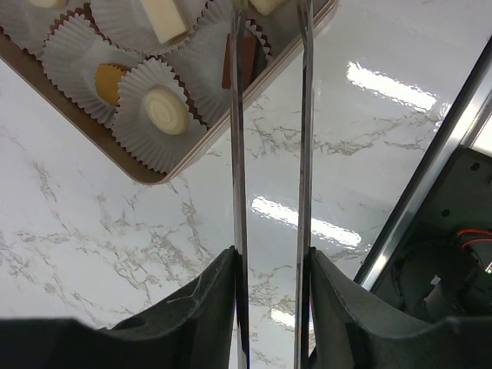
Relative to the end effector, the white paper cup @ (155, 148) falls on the left.
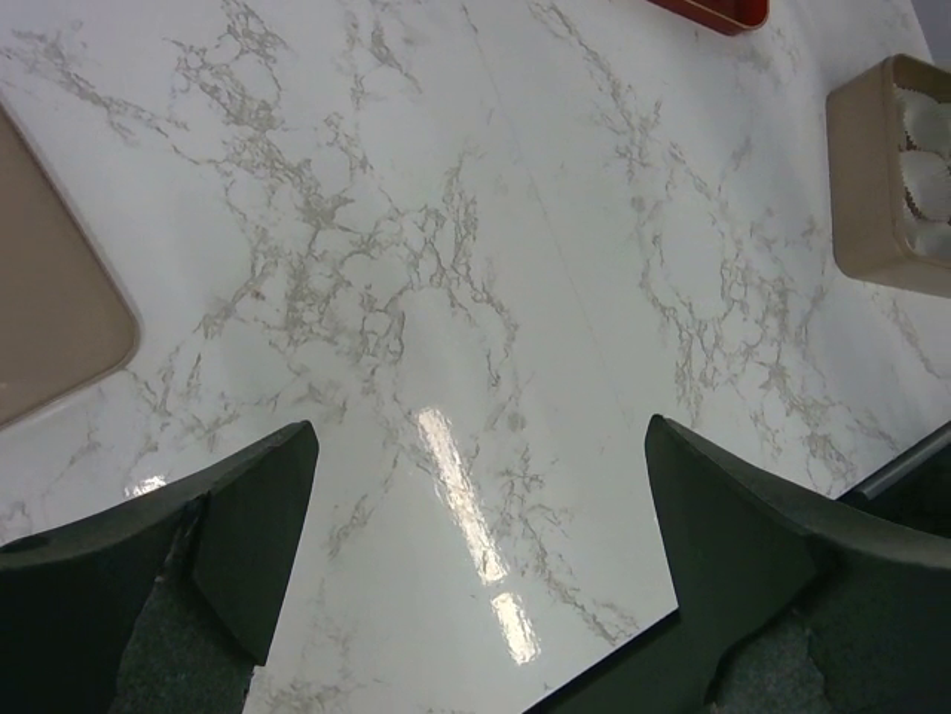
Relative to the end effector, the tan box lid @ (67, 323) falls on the left.
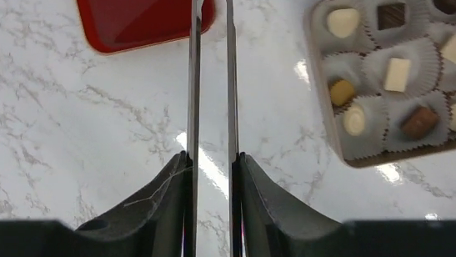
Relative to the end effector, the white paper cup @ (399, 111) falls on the right.
